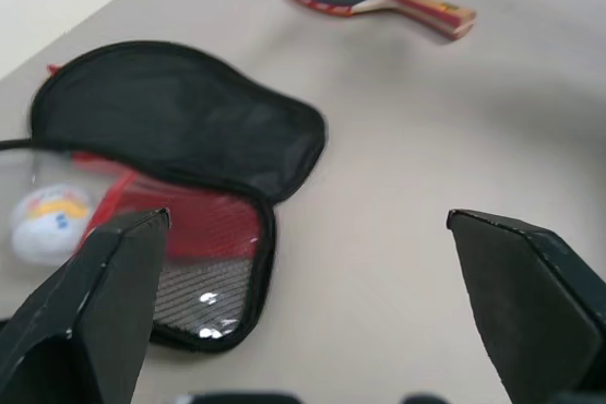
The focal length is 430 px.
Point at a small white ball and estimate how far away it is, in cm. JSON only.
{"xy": [52, 221], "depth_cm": 27.0}
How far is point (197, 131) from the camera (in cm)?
34.7
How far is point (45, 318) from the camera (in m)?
0.061
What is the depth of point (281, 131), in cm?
34.0
